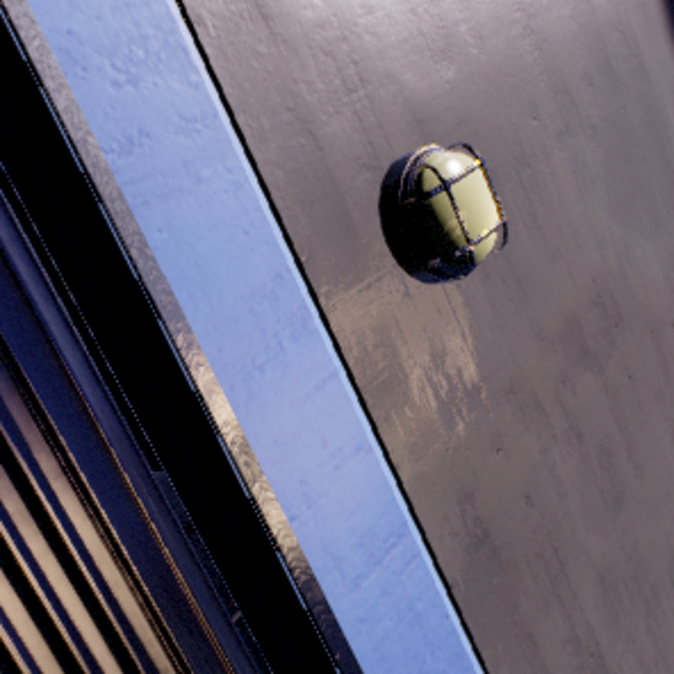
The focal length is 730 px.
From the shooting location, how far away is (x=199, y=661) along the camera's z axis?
2263 mm

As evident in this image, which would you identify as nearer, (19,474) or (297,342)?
(19,474)

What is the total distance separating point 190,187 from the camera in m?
2.01

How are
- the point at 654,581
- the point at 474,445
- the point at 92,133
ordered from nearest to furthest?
1. the point at 92,133
2. the point at 474,445
3. the point at 654,581

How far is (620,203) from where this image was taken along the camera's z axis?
3.62 m

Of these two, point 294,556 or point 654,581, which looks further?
point 654,581

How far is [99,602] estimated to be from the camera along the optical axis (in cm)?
205

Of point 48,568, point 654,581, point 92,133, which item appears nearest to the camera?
point 92,133

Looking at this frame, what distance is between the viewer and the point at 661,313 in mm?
3782

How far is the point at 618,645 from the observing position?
323cm

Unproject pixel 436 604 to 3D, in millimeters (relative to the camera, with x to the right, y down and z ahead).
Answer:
(317, 904, 2513)

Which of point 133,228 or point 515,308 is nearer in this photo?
point 133,228

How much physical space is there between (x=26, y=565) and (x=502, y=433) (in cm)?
176

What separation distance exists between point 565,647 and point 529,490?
2.12 feet

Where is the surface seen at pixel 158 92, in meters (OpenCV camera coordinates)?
(-0.50, -0.68, 1.97)

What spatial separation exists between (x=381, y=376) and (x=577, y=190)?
1.51 metres

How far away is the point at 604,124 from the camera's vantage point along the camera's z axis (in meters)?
3.60

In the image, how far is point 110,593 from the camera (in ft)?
6.80

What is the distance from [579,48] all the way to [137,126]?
239cm

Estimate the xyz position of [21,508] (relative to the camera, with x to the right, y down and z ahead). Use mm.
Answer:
(-881, 477, 1921)

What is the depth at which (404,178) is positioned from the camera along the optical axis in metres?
2.47

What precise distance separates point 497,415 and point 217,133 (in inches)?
58.7

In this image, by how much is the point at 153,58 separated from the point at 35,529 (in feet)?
4.44
